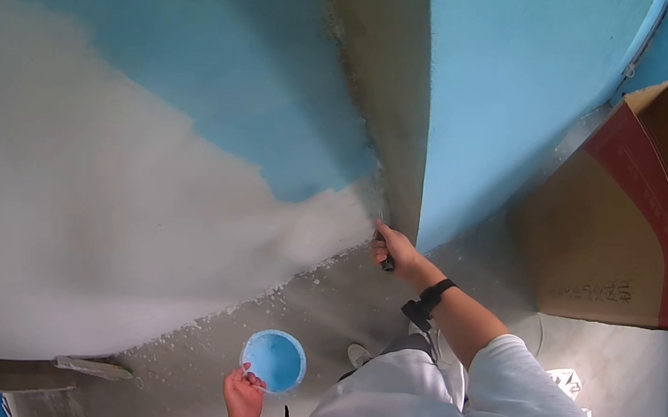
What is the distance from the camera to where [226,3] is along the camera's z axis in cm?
25.6

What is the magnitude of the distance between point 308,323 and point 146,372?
4.609 feet

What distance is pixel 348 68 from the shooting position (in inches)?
17.08

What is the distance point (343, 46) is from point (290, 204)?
482 mm

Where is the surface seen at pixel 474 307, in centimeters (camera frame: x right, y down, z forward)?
(22.2, 15.4, 40.4)

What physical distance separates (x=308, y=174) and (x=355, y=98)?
0.23 m

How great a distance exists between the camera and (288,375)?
67.7 cm

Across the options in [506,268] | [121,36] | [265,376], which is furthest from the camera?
[506,268]

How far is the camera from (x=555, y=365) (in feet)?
3.39

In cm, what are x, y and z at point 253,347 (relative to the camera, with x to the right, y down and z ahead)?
(-21.5, 37.3, 70.0)

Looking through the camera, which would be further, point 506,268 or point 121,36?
point 506,268

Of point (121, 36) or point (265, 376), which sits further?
point (265, 376)

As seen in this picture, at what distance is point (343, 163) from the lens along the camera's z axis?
69.3 centimetres

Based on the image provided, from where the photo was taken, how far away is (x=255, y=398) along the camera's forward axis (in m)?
0.52

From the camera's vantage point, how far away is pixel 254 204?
0.69 meters

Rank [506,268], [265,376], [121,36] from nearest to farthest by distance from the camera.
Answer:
1. [121,36]
2. [265,376]
3. [506,268]

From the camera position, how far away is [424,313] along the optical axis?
50.6 centimetres

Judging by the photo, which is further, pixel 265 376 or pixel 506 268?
pixel 506 268

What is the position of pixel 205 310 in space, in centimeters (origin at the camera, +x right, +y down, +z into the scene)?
(-75.0, 59.4, 151.6)

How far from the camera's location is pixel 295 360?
2.181ft

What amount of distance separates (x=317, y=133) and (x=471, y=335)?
1.473 feet

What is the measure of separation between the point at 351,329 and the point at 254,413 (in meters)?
0.98

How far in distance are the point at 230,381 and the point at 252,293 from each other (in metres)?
1.06
